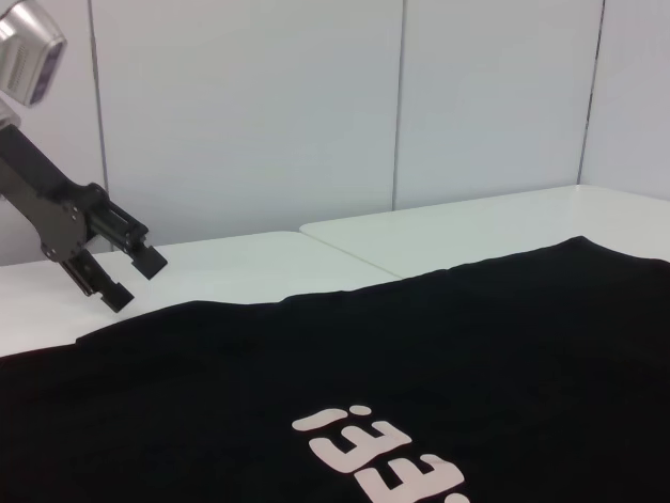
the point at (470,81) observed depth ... 973 millimetres
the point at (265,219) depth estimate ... 873 millimetres
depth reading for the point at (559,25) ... 1026 millimetres
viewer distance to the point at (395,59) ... 897 millimetres
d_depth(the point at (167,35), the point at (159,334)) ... 249 millimetres
